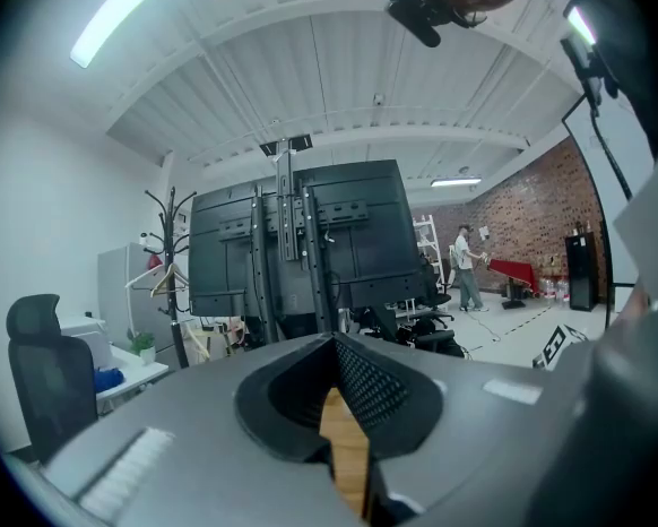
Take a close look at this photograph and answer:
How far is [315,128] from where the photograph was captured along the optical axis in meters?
1.643

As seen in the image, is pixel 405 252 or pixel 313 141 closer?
pixel 405 252

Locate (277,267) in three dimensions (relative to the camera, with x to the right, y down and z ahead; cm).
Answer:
(-20.3, 1.7, 65.9)

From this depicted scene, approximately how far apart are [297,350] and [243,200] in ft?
2.674

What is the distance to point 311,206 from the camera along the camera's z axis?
580 millimetres

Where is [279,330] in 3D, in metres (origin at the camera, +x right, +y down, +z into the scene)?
(-0.335, 0.460, 1.104)

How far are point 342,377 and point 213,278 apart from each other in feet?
2.649

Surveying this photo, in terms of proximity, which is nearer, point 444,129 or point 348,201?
point 348,201

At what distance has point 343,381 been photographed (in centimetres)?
10.0

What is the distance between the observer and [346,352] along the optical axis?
3.81 inches

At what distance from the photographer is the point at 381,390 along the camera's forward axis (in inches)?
2.68

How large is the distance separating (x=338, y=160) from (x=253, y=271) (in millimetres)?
2314

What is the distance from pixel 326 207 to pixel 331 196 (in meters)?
0.117

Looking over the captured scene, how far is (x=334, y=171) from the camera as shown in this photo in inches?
28.29

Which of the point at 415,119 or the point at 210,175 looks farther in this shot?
the point at 210,175

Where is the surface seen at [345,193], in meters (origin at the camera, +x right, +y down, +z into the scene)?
(0.070, -0.301, 0.695)

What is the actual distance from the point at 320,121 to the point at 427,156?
6.138 ft

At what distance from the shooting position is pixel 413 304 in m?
2.507

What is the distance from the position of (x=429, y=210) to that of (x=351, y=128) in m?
2.840

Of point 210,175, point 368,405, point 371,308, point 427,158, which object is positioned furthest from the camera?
point 427,158

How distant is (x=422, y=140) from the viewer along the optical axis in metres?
1.660

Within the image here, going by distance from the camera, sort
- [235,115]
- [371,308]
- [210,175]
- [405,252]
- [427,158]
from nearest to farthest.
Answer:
1. [405,252]
2. [371,308]
3. [235,115]
4. [210,175]
5. [427,158]

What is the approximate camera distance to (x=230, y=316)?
663 millimetres
